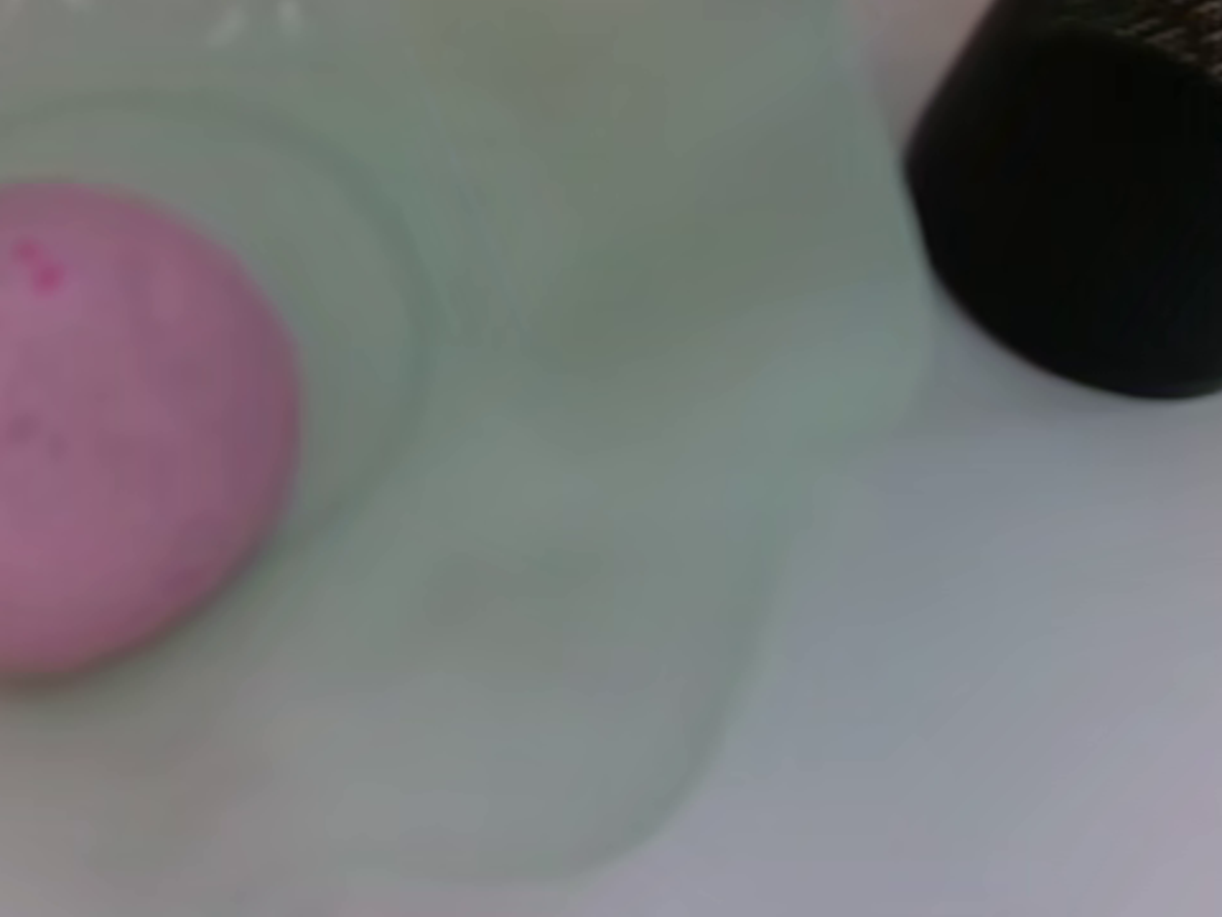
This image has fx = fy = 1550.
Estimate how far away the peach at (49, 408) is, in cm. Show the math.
Real size: about 6.6 cm
Opposite edges: (49, 184), (49, 671)
Size in pixels = 671 - 184 = 487 px
Depth = focal length * real size / size in pixels = 1550 * 6.6 / 487 = 21.0 cm
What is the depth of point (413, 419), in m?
0.25
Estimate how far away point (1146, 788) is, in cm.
24.2
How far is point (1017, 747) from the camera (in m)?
0.24
